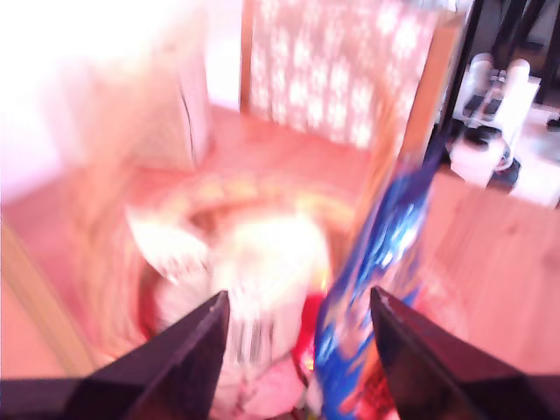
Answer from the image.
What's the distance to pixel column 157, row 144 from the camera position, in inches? Approx. 20.5 in
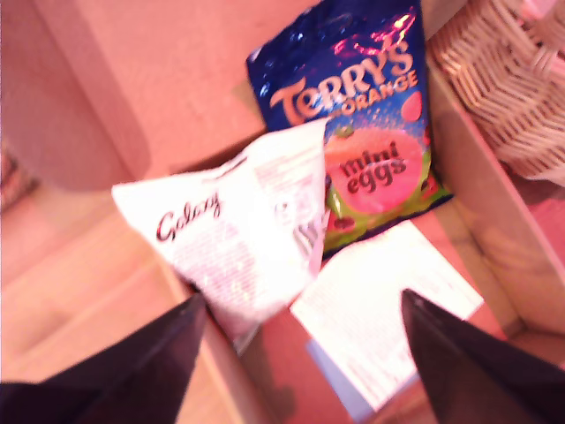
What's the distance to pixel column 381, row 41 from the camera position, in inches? Approx. 8.8 in
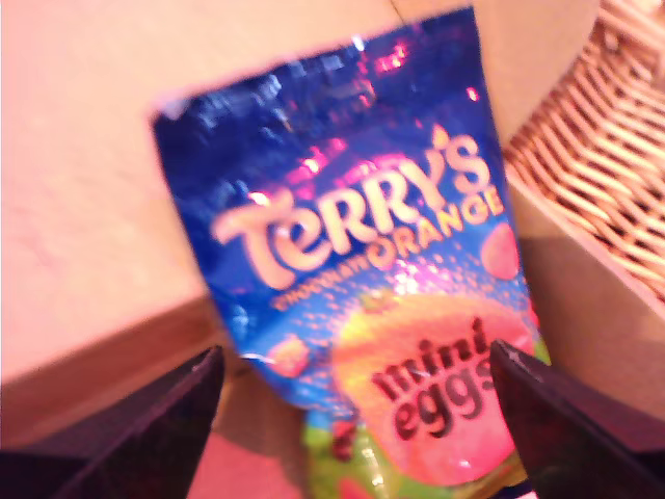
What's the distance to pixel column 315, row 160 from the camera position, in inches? Approx. 5.2 in
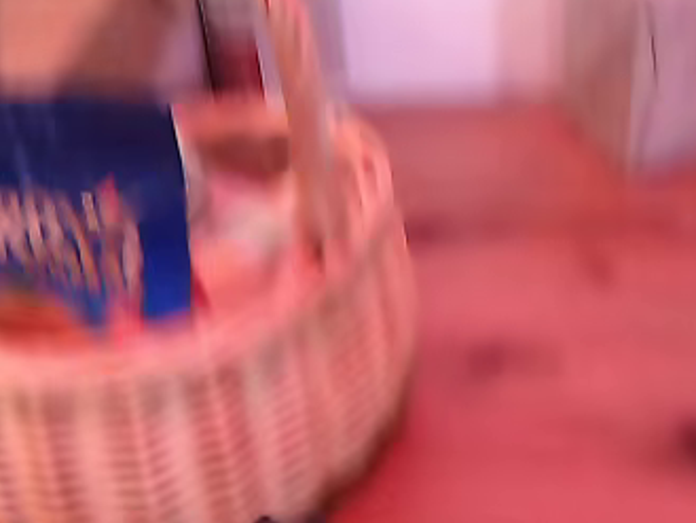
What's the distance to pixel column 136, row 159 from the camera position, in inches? Approx. 12.0 in
